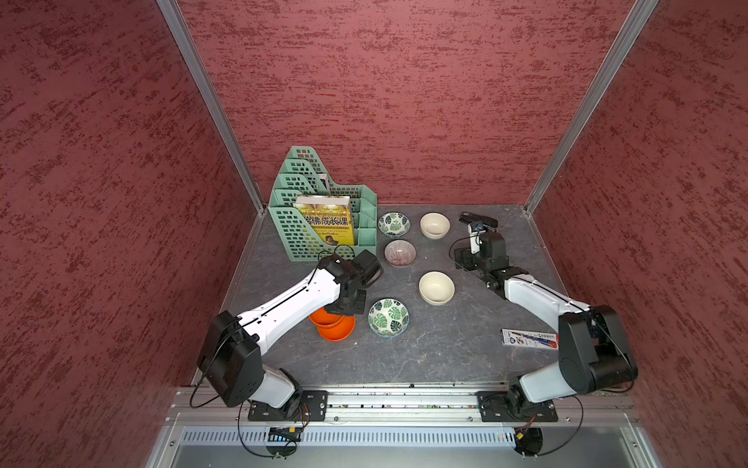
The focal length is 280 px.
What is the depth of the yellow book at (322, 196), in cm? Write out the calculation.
True size ≈ 16.7 cm
Edge pixels: (296, 196), (349, 195)
Size in pixels = √((349 - 296)² + (196 - 195)²) = 53 px
Depth = focal length · true size / size in pixels = 280 · 16.7 / 53 = 88.2 cm
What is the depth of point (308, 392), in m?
0.77
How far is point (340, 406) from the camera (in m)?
0.77
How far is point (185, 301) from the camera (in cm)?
80.7
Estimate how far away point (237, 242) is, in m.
1.09
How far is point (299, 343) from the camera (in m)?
0.86
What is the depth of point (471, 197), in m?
1.24
